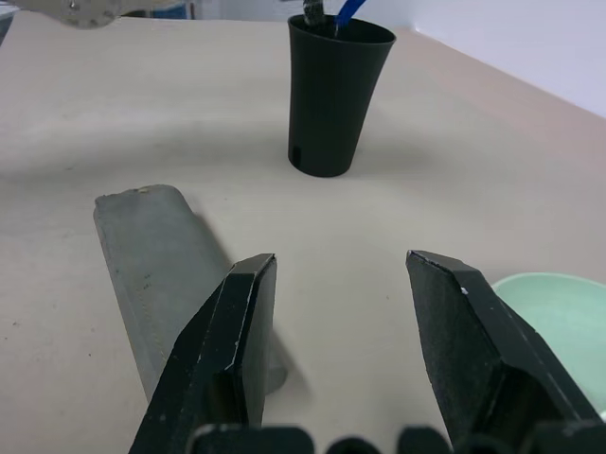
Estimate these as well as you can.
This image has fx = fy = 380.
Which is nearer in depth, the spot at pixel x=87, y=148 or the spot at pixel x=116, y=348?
spot at pixel x=116, y=348
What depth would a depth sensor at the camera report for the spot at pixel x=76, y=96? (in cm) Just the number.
37.9
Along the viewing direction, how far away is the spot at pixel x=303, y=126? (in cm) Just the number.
30.0
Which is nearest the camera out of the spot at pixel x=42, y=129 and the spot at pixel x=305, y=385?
spot at pixel x=305, y=385
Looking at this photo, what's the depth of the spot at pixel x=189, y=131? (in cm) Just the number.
34.9
